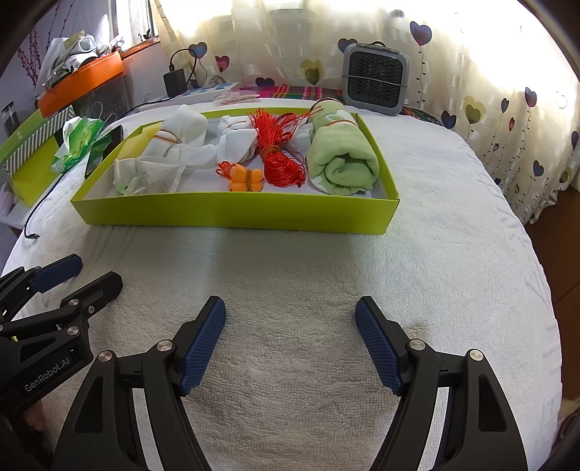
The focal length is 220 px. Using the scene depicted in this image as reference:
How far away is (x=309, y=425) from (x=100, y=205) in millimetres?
208

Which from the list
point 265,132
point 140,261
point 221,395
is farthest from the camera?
point 265,132

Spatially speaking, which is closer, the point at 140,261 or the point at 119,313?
the point at 119,313

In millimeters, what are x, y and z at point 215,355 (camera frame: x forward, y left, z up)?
(101, 38, -59)

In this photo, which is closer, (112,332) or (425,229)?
(112,332)

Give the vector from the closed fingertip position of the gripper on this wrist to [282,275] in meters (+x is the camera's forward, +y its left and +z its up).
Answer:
(0.002, 0.005, 0.018)

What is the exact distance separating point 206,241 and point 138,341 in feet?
0.268

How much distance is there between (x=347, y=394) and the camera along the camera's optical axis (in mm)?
88

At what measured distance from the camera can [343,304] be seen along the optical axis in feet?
0.388

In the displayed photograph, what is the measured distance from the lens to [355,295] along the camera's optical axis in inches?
4.78

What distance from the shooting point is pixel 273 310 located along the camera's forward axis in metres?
0.117

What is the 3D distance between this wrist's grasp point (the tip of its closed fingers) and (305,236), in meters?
0.046

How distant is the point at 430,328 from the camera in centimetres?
10.5

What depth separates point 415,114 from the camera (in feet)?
1.230

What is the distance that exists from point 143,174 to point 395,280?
203 mm

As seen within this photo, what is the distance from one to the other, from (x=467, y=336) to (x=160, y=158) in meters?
0.266

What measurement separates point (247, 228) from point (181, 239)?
1.92 inches

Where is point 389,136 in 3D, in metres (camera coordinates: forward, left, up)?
(0.250, -0.135, 0.141)

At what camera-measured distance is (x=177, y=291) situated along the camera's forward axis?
0.123 metres

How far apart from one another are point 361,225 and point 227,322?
0.101 metres

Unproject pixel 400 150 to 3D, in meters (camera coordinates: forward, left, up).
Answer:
(0.228, -0.136, 0.112)

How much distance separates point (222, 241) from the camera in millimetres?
146

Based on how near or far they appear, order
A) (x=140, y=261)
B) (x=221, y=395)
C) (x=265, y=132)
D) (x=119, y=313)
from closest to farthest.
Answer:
(x=221, y=395), (x=119, y=313), (x=140, y=261), (x=265, y=132)

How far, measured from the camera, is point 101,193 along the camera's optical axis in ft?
0.569

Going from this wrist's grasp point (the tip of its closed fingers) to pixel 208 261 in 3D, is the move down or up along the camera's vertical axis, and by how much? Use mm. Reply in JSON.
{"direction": "up", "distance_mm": 25}

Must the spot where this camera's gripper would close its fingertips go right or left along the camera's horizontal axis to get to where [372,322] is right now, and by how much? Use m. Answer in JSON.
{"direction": "right", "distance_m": 0.036}

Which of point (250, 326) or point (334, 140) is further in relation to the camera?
point (334, 140)
